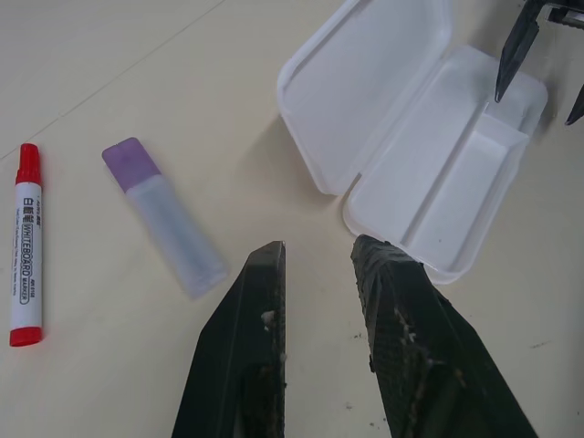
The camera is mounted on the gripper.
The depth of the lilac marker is 21 cm.
